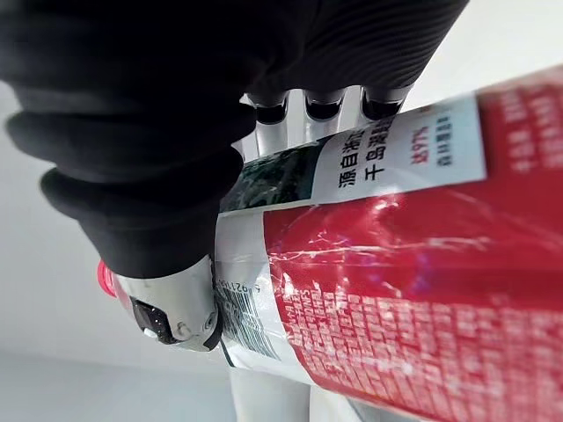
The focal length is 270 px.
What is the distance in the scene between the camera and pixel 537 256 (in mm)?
45

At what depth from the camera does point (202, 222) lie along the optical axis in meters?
0.064

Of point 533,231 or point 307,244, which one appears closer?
point 533,231

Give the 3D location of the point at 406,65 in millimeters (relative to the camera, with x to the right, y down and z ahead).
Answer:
(35, -41, 70)

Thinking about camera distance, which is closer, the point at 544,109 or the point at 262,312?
the point at 544,109

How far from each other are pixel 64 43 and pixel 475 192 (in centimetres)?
7.7

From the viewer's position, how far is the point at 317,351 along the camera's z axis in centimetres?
7.2

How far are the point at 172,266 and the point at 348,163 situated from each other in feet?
0.178

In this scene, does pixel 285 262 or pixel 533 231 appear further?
pixel 285 262

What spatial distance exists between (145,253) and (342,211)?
5.0 cm

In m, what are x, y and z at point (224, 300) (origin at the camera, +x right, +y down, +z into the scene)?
(-0.015, 0.024, 0.081)

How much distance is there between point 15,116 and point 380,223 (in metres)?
0.079

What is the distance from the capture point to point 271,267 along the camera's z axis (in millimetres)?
74

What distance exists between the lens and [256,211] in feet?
0.271

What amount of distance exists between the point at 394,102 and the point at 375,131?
0.033m

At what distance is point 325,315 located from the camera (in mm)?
68

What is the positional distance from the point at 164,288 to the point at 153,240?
0.018m

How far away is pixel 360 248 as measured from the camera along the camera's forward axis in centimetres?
6.6

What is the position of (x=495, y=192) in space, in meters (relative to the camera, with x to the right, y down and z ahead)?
(0.044, -0.006, 0.053)

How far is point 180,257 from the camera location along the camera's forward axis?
65mm

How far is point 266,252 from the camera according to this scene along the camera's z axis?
0.247 ft
